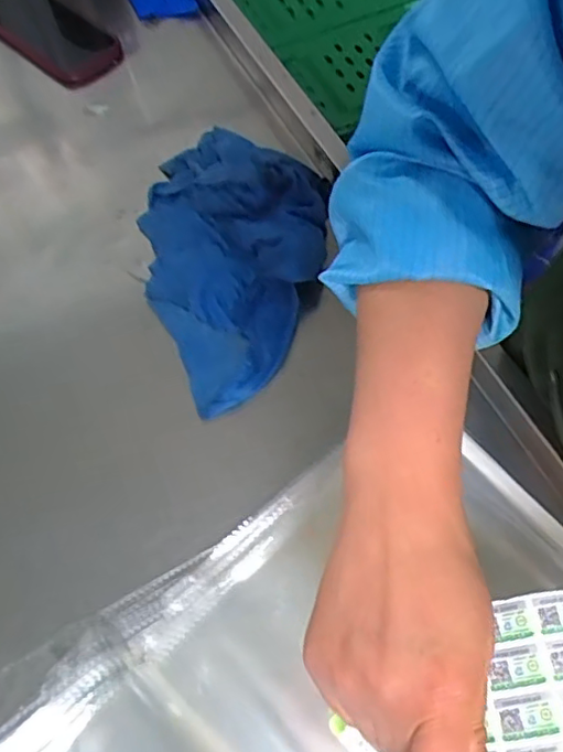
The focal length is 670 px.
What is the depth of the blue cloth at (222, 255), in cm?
60.2
